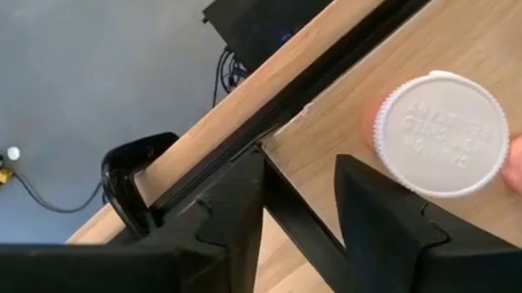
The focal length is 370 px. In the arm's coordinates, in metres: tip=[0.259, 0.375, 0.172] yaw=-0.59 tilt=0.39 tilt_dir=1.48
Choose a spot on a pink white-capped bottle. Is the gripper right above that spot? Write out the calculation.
Pink white-capped bottle: at (442, 132)
Where the gripper would land: (315, 157)
Error right in the image ≈ 0.035 m
Error up in the image ≈ 0.013 m
Image right, in the arm's axes = (cos(yaw), sin(yaw)) = (cos(-0.59), sin(-0.59)) = (0.831, -0.556)
Image up, in the arm's axes = (-sin(yaw), cos(yaw)) = (0.556, 0.831)
Move = error right × image right + error up × image up = 0.035 × (0.831, -0.556) + 0.013 × (0.556, 0.831) = (0.036, -0.009) m
Target = tip + move = (0.259, 0.375) + (0.036, -0.009) = (0.295, 0.366) m
Length of the move = √(0.036² + (-0.009)²) = 0.037 m
Lined up (within 0.02 m)? 0.037 ≥ 0.02, so no
